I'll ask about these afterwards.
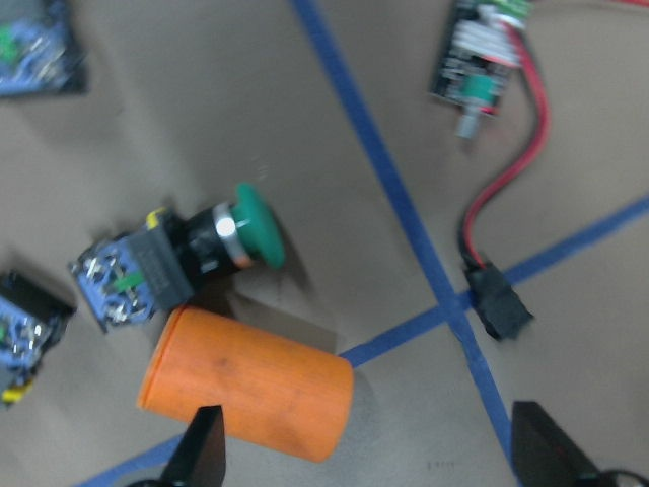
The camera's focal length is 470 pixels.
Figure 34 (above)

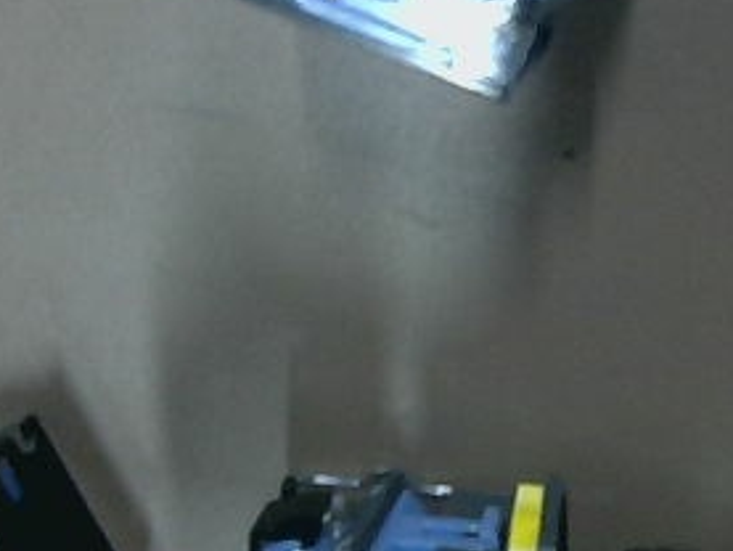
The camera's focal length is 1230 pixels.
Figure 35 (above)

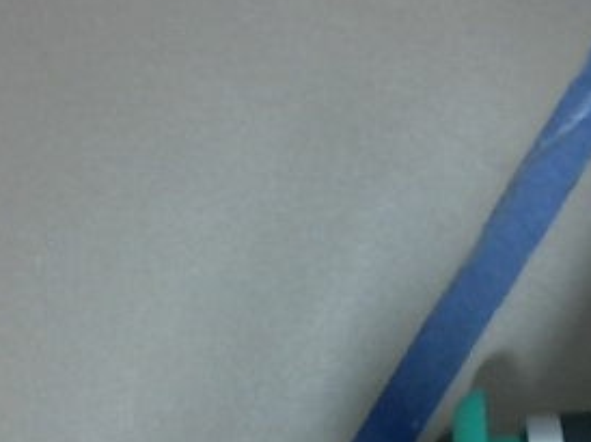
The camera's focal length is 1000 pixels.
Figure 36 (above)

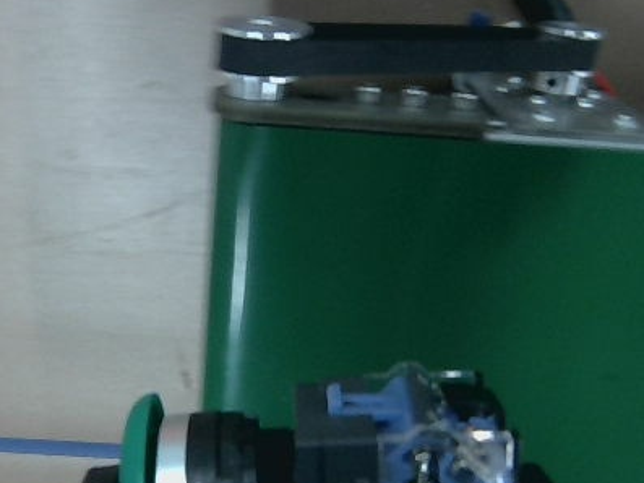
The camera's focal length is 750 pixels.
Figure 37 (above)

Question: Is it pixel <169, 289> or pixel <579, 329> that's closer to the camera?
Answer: pixel <579, 329>

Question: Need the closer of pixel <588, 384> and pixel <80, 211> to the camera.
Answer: pixel <588, 384>

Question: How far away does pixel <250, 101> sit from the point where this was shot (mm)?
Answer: 208

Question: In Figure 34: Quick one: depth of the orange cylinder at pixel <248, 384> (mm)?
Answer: 191

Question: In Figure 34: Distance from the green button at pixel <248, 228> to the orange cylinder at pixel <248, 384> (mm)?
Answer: 63

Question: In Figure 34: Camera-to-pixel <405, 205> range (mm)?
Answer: 225

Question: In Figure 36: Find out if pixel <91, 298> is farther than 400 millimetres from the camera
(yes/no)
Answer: no

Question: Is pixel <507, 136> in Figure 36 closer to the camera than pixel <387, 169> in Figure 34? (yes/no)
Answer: yes

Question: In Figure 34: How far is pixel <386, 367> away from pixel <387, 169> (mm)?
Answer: 99

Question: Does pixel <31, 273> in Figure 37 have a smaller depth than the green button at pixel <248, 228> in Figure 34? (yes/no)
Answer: no

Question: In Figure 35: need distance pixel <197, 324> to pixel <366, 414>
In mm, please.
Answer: 27

